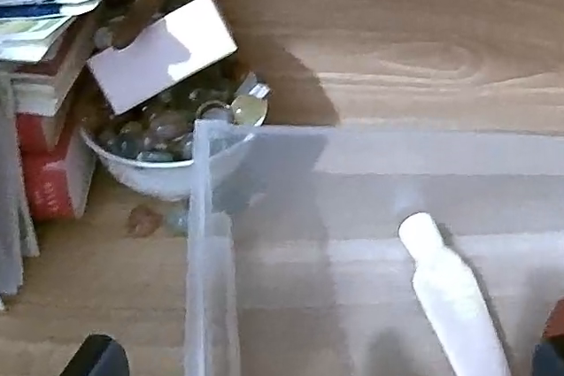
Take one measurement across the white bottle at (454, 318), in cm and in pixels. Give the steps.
Real span ≈ 3.2 cm
Edge pixels: (432, 329), (488, 302)
Apparent span = √((488 − 432)² + (329 − 302)²) = 62 px
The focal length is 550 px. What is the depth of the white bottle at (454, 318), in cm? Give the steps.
Depth = focal length × real span / apparent span = 550 × 3.2 / 62 = 28.4 cm
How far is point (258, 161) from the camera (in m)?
0.263
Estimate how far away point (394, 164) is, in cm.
27.8
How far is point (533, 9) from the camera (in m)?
0.351
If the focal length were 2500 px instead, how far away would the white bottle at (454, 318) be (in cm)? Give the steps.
Depth = focal length × real span / apparent span = 2500 × 3.2 / 62 = 129.0 cm
